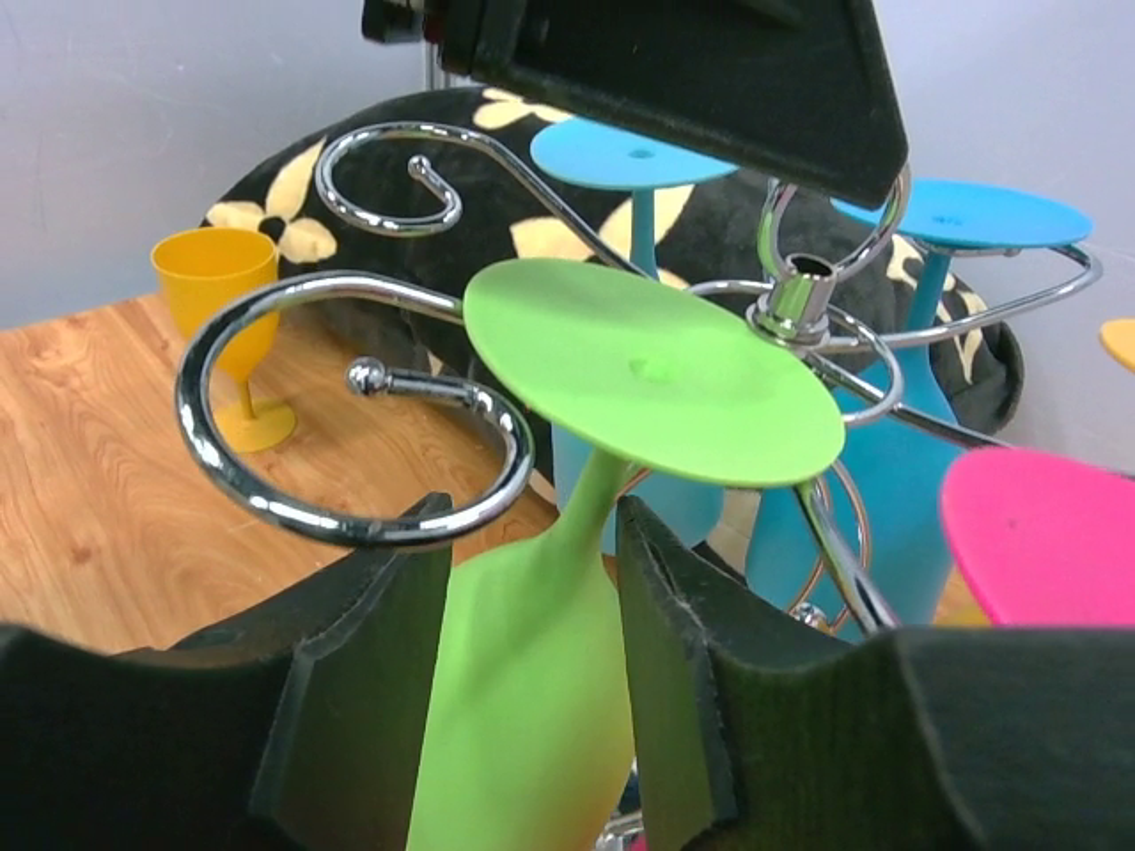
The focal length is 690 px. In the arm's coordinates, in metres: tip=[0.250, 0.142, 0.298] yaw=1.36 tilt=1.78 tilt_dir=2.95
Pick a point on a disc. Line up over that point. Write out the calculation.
Disc: pixel (648, 371)
Spot straight below the gripper: (532, 511)
Error right in the image ≈ 0.018 m
Error up in the image ≈ -0.002 m
Image right, in the arm's axes = (cos(yaw), sin(yaw)) = (cos(1.36), sin(1.36)) = (0.209, 0.978)
Image up, in the arm's axes = (-sin(yaw), cos(yaw)) = (-0.978, 0.209)
Move = error right · image right + error up · image up = 0.018 · (0.209, 0.978) + (-0.002) · (-0.978, 0.209) = (0.006, 0.017) m
New position = tip + move = (0.250, 0.142) + (0.006, 0.017) = (0.256, 0.159) m
Length of the move = √(0.006² + 0.017²) = 0.018 m
Lined up before moving (within 0.02 m)? 0.018 < 0.02, so yes
